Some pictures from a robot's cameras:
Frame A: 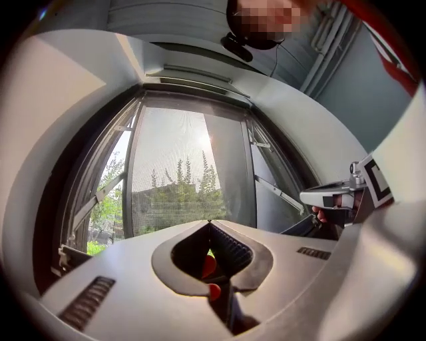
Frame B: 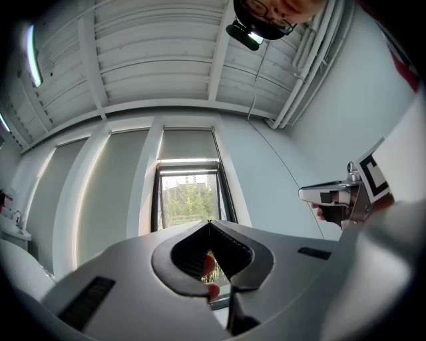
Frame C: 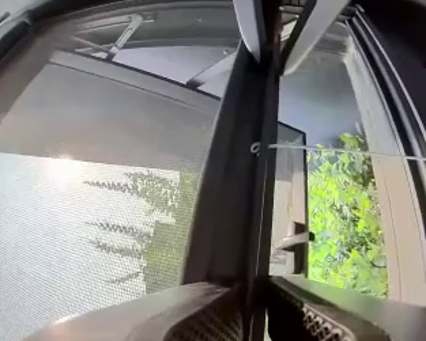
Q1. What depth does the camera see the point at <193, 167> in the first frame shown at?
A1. Close to 512 mm.

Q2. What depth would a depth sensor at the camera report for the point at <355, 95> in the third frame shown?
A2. About 315 mm from the camera.

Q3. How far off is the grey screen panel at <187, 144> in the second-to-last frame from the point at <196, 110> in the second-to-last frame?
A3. Close to 575 mm.

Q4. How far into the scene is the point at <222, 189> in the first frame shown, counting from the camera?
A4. Approximately 550 mm.

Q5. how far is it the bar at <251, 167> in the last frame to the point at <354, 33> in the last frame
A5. Approximately 316 mm.

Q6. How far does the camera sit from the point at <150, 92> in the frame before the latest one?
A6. I'd estimate 1078 mm.

